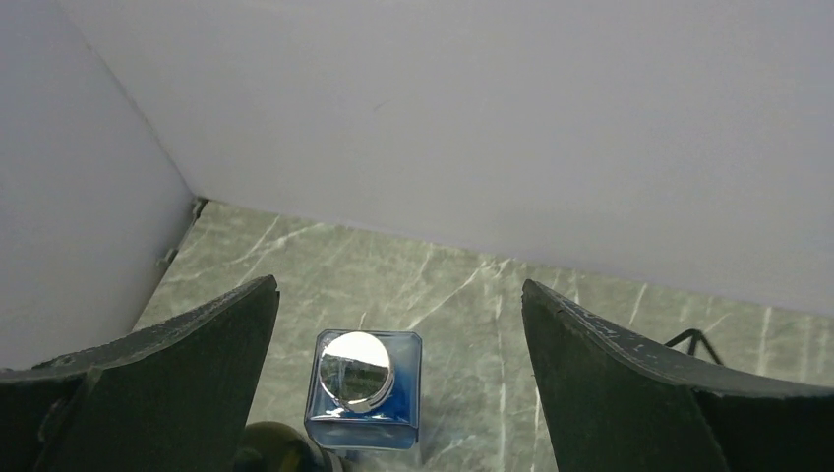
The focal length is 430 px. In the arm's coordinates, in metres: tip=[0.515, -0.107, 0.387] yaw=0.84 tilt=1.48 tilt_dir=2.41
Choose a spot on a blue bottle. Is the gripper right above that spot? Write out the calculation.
Blue bottle: pixel (365, 388)
Where the gripper would land: (401, 365)
Error right in the image ≈ -0.017 m
Error up in the image ≈ -0.018 m
Image right, in the arm's axes = (cos(yaw), sin(yaw)) = (cos(0.84), sin(0.84)) = (0.667, 0.745)
Image up, in the arm's axes = (-sin(yaw), cos(yaw)) = (-0.745, 0.667)
Move = error right * image right + error up * image up = -0.017 * (0.667, 0.745) + (-0.018) * (-0.745, 0.667) = (0.002, -0.025) m
Target = tip + move = (0.515, -0.107) + (0.002, -0.025) = (0.517, -0.132) m
Length of the move = sqrt(0.002^2 + (-0.025)^2) = 0.025 m
Lined up (within 0.02 m)? 0.025 >= 0.02, so no
